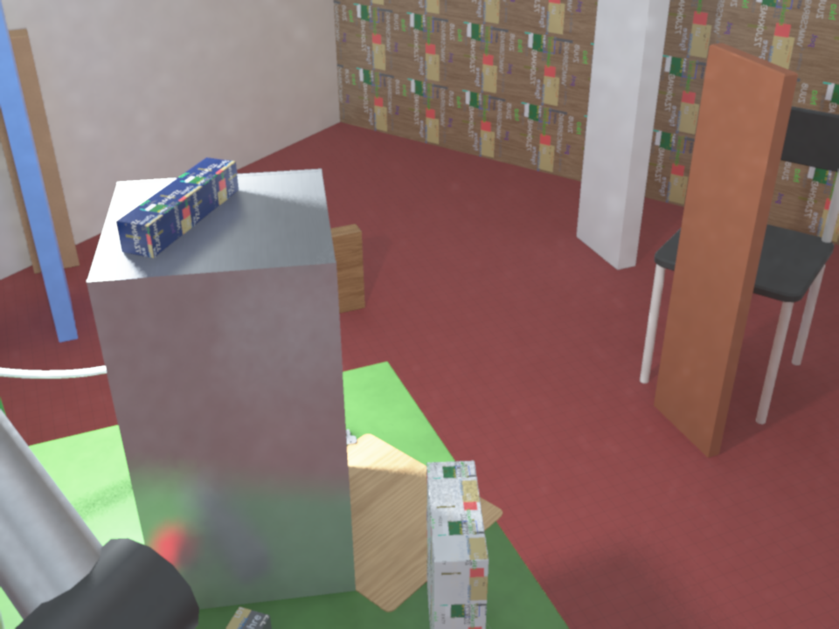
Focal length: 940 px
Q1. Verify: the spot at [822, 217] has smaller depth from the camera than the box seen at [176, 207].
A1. no

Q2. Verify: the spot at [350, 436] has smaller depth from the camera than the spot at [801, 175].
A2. yes

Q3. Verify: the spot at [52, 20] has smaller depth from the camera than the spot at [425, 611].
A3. no

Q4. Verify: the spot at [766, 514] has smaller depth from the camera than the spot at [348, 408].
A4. no

